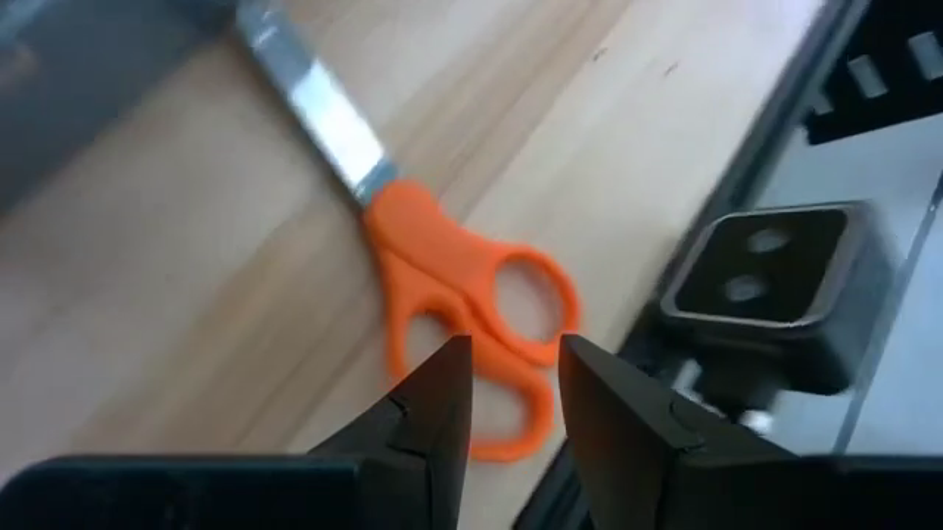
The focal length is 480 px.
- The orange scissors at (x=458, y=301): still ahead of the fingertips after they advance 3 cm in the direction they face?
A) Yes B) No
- B)
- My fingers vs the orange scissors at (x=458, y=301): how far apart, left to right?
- Left by 1.4 cm
